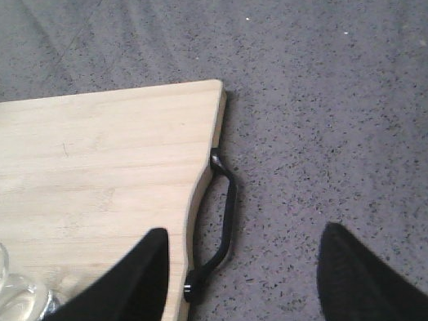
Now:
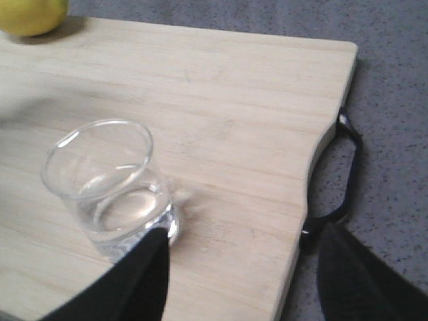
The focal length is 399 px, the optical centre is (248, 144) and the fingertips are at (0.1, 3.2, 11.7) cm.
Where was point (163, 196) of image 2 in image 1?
[39, 296]
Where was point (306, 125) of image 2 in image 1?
[181, 175]
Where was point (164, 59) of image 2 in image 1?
[41, 137]
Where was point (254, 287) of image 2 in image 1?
out of view
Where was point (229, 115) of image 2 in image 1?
[109, 183]
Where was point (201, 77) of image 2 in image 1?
[79, 148]
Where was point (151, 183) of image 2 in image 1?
[30, 285]
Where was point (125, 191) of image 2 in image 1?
[4, 301]
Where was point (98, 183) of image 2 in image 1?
out of view
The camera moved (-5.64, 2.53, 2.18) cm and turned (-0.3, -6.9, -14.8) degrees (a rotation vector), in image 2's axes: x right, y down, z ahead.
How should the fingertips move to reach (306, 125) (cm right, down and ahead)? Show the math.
Match in image 1: (181, 175)
Lens distortion: small
Corrected for the turn = (181, 175) rotated by (0.3, 6.9, 14.8) degrees = (224, 161)
Parallax in x = 224 − 306 = -82 px
Pixels from centre = 224 − 248 = -24 px
Depth = (focal length × move right − pixels from centre × move ahead) ÷ parallax = (399 × (-5.64) − (-24) × 2.18) ÷ (-82) = (-2250.36 − (-52.32)) ÷ (-82) = -2198.04 ÷ (-82) = 26.8 cm
Right of the camera = (x − centre x) × depth ÷ focal length = (306 − 248) × 26.8 ÷ 399 = 3.9 cm
Down from the camera = (y − centre y) × depth ÷ focal length = (125 − 144) × 26.8 ÷ 399 = -1.3 cm
Offset = (right, down, depth) − fingertips = (3.9, -1.3, 26.8) − (0.1, 3.2, 11.7) = (3.8, -4.5, 15.1) cm
Between the fingers? no
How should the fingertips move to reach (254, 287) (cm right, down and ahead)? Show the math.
Match in image 1: out of view, so can't triangulate
Depth by eye ≈ 18.8 cm
Right of the camera = (x − centre x) × depth ÷ focal length = (254 − 248) × 18.8 ÷ 399 = 0.3 cm
Down from the camera = (y − centre y) × depth ÷ focal length = (287 − 144) × 18.8 ÷ 399 = 6.7 cm
Offset = (right, down, depth) − fingertips = (0.3, 6.7, 18.8) − (0.1, 3.2, 11.7) = (0.2, 3.5, 7.1) cm
Between the fingers? no
